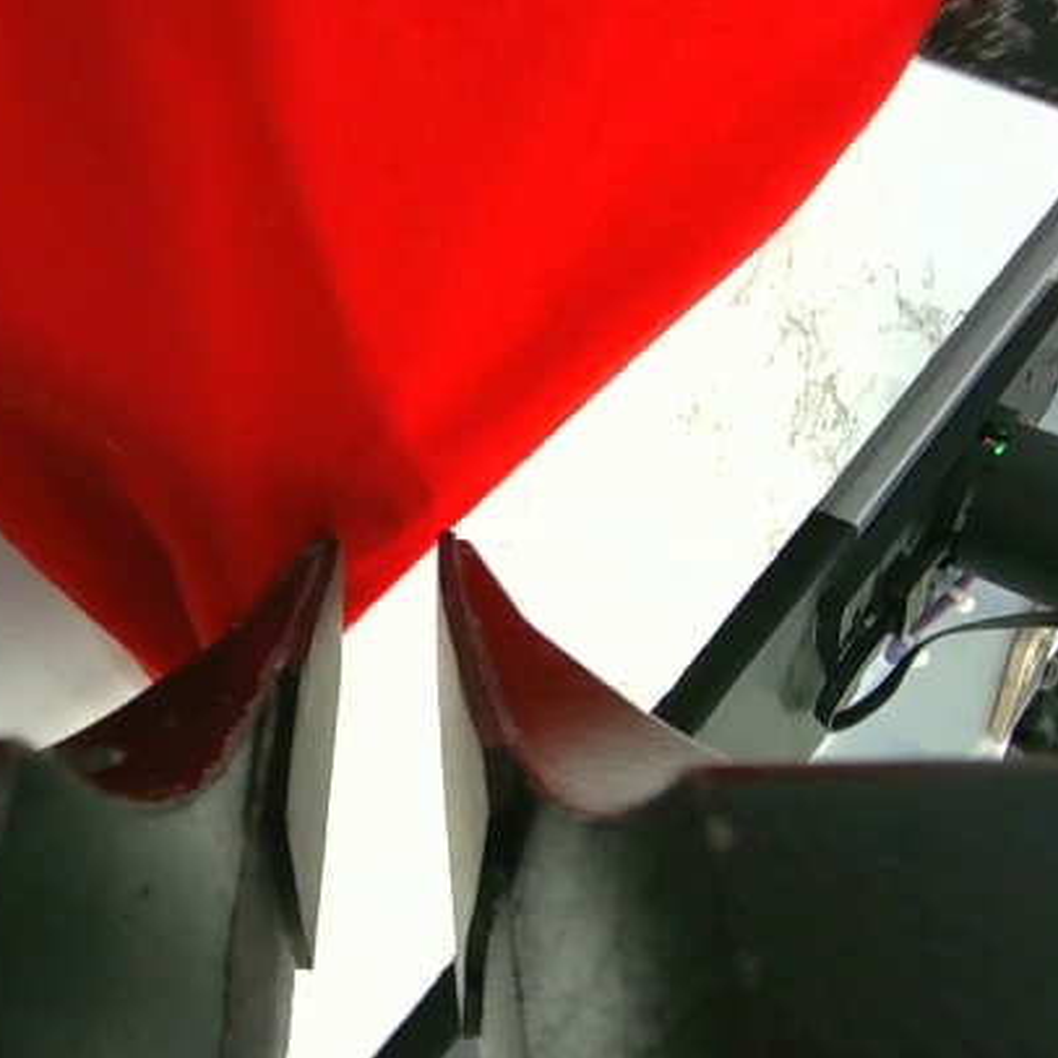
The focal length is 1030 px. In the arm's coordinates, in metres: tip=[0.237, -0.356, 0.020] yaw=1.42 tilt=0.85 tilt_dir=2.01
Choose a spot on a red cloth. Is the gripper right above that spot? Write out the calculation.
Red cloth: at (235, 168)
Where the gripper would land: (359, 555)
Error right in the image ≈ -0.016 m
Error up in the image ≈ 0.059 m
Image right, in the arm's axes = (cos(yaw), sin(yaw)) = (cos(1.42), sin(1.42)) = (0.150, 0.989)
Image up, in the arm's axes = (-sin(yaw), cos(yaw)) = (-0.989, 0.150)
Move = error right × image right + error up × image up = -0.016 × (0.150, 0.989) + 0.059 × (-0.989, 0.150) = (-0.061, -0.007) m
Goal = tip + move = (0.237, -0.356) + (-0.061, -0.007) = (0.176, -0.363) m
Length of the move = √((-0.061)² + (-0.007)²) = 0.061 m
Lined up (within 0.02 m)? 0.061 ≥ 0.02, so no
